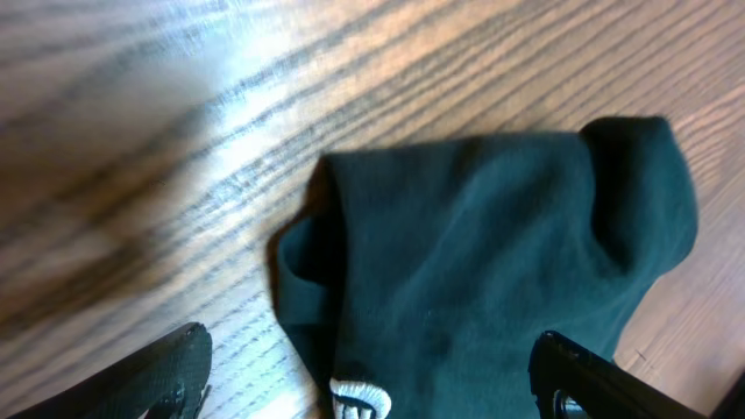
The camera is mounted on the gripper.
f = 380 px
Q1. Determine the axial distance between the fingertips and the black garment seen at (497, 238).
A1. About 4.7 cm.

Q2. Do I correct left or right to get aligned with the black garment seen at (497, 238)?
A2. It's right for the black garment seen at (497, 238).

